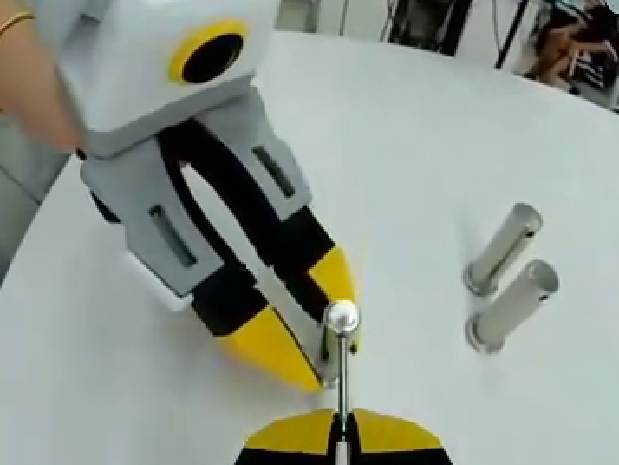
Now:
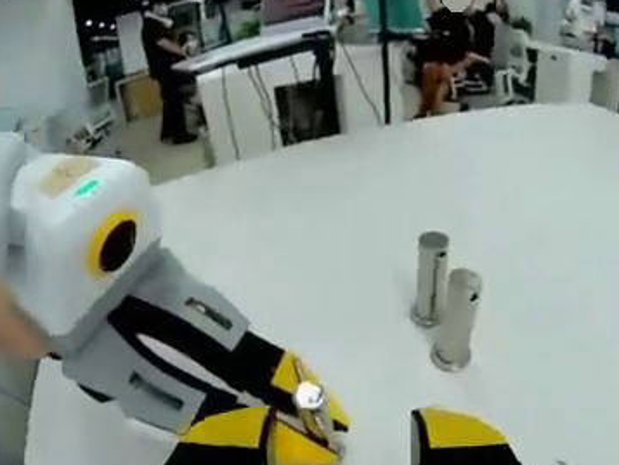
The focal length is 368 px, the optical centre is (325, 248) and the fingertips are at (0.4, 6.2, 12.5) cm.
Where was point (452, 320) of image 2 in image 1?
[506, 303]
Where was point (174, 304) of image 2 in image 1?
[240, 146]
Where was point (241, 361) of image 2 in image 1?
[285, 236]
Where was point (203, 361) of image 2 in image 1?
[243, 221]
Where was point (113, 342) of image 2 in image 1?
[151, 162]
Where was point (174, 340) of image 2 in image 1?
[220, 186]
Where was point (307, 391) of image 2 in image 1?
[345, 309]
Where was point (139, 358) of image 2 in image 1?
[171, 190]
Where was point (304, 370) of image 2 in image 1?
[347, 276]
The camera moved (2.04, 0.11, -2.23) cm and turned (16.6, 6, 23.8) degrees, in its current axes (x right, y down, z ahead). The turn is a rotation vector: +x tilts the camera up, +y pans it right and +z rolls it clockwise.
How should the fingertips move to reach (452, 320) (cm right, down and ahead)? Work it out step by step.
Match in image 1: (506, 303)
Lens distortion: too large to triangulate
Estimated depth ≈ 19.0 cm
Right of the camera ≈ 7.0 cm
Down from the camera ≈ 3.9 cm
Offset = (right, down, depth) - fingertips = (7.0, 3.9, 19.0) - (0.4, 6.2, 12.5) = (6.6, -2.3, 6.5) cm
Between the fingers? no
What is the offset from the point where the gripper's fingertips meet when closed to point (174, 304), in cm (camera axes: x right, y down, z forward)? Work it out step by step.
Match in image 1: (240, 146)
Lens distortion: too large to triangulate
Estimated depth ≈ 16.5 cm
Right of the camera ≈ -7.3 cm
Down from the camera ≈ 2.7 cm
Offset = (right, down, depth) - fingertips = (-7.3, 2.7, 16.5) - (0.4, 6.2, 12.5) = (-7.7, -3.5, 4.0) cm
Between the fingers? no
